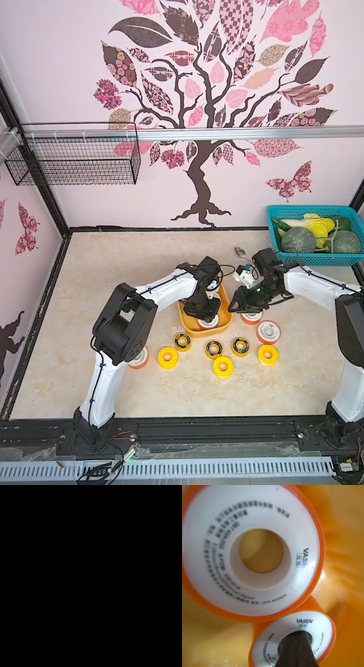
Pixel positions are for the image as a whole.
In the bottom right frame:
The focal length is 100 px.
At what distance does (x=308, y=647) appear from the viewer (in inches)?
2.54

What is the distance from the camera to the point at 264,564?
0.259ft

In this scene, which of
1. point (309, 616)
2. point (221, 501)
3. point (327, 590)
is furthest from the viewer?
point (327, 590)

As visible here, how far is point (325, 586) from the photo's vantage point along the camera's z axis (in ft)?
0.296

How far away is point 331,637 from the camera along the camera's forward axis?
8.0cm

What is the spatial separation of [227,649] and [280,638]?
0.056 m

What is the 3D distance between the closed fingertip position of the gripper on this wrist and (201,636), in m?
0.076

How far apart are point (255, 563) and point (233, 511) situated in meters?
0.034

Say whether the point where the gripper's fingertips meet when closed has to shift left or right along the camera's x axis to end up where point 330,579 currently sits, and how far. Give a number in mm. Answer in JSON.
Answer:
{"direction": "right", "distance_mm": 33}

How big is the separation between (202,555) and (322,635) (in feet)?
0.305

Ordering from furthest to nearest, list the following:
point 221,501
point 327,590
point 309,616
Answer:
point 327,590, point 309,616, point 221,501

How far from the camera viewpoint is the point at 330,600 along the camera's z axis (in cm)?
9.6

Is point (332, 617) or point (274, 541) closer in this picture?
point (274, 541)

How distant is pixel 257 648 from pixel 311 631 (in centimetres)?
4.1

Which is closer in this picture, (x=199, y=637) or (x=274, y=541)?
(x=274, y=541)

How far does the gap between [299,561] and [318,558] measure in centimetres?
1.2

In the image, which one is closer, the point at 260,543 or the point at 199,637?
the point at 260,543

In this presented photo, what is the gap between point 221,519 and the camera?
5.1cm

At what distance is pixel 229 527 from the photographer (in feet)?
0.170

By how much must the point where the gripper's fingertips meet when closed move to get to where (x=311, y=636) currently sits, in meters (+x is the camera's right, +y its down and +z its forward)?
(0.009, -0.002, -0.017)

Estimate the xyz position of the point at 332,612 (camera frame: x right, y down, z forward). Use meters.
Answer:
(0.066, 0.038, 0.102)

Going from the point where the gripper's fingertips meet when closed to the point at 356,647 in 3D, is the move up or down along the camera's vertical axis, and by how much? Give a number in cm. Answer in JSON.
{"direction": "down", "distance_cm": 1.9}

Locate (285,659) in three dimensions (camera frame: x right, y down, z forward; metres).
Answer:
(0.008, 0.045, 0.060)

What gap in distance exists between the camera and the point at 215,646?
0.101m

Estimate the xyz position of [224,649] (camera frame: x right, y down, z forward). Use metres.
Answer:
(-0.041, 0.061, 0.103)

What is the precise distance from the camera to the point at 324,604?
0.097 meters

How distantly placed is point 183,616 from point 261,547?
0.072 metres
